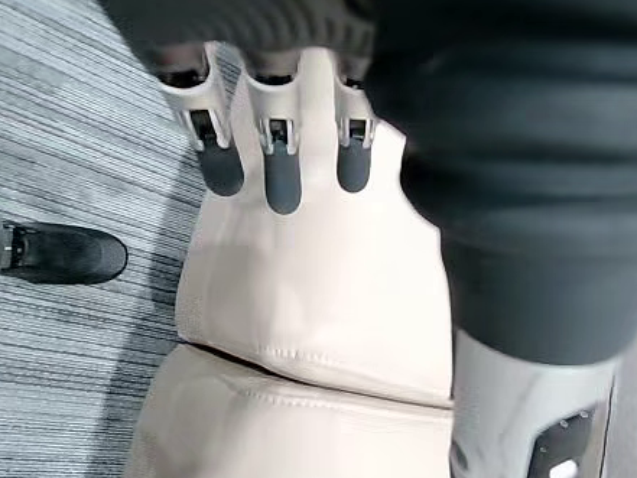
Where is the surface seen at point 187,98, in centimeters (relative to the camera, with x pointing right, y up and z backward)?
(-3.8, 4.1, -13.8)

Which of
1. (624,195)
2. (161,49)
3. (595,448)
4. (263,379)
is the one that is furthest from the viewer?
(595,448)

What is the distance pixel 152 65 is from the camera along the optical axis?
0.12m

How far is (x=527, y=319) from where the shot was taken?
58 mm

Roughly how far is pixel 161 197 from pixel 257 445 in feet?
1.46

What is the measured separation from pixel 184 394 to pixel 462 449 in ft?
0.99

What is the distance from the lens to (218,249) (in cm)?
39.0

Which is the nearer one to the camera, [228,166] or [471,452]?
[471,452]

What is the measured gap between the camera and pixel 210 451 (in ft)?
0.92

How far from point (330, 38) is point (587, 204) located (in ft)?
0.15

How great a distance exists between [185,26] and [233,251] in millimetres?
284

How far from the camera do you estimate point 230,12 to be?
7.2 centimetres

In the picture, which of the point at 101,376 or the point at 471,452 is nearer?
the point at 471,452

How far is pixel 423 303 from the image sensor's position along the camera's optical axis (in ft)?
0.99

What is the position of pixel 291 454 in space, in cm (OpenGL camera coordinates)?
(-1.7, -13.1, -25.7)

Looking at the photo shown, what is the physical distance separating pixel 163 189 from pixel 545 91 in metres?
0.63

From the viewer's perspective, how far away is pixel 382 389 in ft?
0.91

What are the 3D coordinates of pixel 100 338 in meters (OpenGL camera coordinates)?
(-0.276, -0.128, -0.572)

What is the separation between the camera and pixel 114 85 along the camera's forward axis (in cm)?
61.8

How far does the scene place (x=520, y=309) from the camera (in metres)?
0.06

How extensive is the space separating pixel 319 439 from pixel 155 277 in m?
0.42

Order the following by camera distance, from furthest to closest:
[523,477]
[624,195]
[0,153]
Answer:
1. [0,153]
2. [523,477]
3. [624,195]
